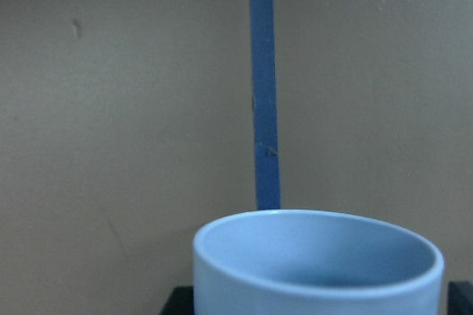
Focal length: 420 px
### How far must I translate sideways so my jaws align with the cup at (296, 294)?
Left by 0.9 centimeters.

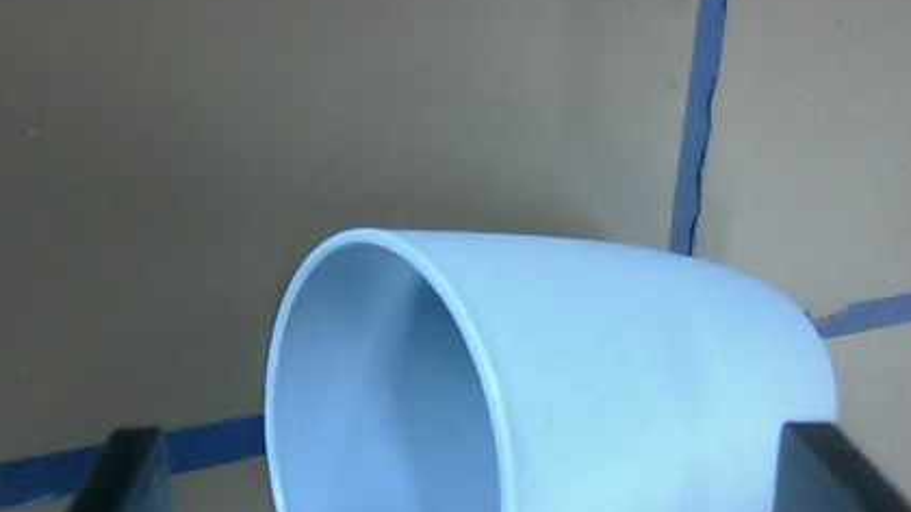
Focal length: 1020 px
### How far must I translate sideways so my jaws align with the cup at (521, 428)?
Right by 0.7 centimeters.

